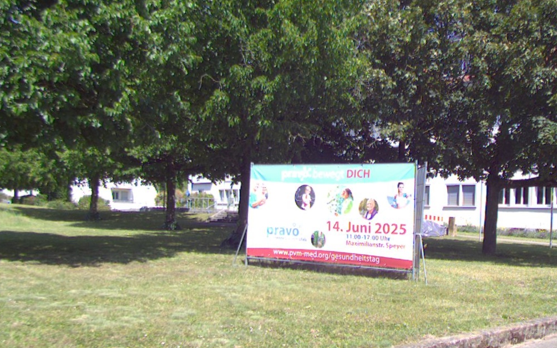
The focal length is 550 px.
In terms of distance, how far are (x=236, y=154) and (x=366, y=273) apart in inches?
261

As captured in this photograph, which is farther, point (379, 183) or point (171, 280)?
point (379, 183)

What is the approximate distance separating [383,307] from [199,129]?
735 centimetres

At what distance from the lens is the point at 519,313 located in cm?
633

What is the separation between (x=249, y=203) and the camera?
1086 cm

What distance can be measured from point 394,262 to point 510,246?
15021 mm

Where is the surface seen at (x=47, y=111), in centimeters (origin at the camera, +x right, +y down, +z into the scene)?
(-417, -107, 1056)

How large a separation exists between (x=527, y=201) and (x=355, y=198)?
1128 inches

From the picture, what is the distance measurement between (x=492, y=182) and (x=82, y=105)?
44.8 ft

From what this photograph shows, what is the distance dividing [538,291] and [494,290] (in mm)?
703

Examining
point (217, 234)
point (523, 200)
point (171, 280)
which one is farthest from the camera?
point (523, 200)

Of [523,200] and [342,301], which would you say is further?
[523,200]

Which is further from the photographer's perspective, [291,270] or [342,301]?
[291,270]

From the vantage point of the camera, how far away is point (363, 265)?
9785 mm

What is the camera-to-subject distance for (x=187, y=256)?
40.4ft

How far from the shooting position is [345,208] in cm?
976

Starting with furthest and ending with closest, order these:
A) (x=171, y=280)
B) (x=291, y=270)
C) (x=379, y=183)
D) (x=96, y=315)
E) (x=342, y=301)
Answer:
(x=291, y=270), (x=379, y=183), (x=171, y=280), (x=342, y=301), (x=96, y=315)

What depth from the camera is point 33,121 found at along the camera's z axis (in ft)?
33.4

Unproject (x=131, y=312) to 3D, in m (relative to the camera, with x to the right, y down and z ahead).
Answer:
(-1.55, 1.42, 5.89)

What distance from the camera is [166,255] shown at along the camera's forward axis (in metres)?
12.5

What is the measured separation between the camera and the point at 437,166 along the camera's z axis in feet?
53.9

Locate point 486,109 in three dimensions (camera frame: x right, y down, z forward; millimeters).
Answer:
(5443, -1618, 14202)

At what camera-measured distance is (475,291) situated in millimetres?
7767
